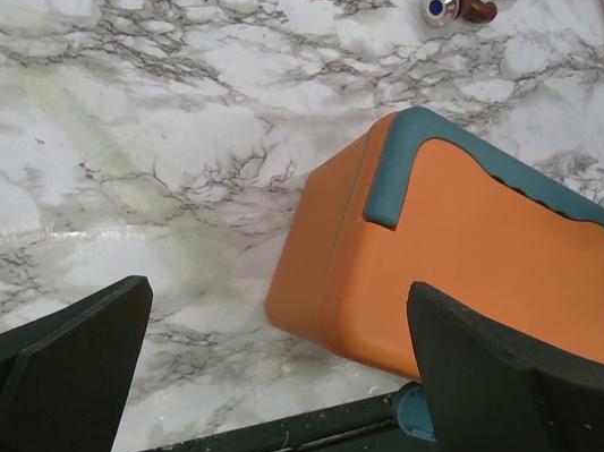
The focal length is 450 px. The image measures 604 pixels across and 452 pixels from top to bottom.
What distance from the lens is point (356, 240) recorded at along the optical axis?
0.24 m

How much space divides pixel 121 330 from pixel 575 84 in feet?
1.95

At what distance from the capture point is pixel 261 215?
0.38 m

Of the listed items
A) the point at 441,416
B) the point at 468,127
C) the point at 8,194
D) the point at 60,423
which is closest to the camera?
the point at 60,423

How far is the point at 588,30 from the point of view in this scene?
1.827ft

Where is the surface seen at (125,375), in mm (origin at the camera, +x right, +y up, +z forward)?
(-52, -44, 127)

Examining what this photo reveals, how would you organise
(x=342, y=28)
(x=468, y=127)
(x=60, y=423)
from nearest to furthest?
(x=60, y=423) → (x=342, y=28) → (x=468, y=127)

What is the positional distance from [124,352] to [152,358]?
0.748 feet

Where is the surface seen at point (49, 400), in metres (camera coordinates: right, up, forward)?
(-0.051, -0.036, 0.088)

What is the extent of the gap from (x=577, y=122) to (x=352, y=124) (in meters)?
0.30

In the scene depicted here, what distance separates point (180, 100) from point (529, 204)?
274 mm

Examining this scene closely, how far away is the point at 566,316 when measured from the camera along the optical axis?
278 millimetres

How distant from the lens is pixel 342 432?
38.6cm

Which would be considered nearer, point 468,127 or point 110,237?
point 110,237

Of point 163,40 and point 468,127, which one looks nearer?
point 163,40

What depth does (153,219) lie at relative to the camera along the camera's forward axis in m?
0.35

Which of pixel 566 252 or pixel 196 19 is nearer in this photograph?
pixel 566 252

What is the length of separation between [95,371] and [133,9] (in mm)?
343

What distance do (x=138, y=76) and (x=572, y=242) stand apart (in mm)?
342

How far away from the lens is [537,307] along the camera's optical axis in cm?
27.1

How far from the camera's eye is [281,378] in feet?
1.21

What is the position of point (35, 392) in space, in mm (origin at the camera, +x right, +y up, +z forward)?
(-51, -32, 83)

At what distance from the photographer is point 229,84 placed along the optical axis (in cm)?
38.3
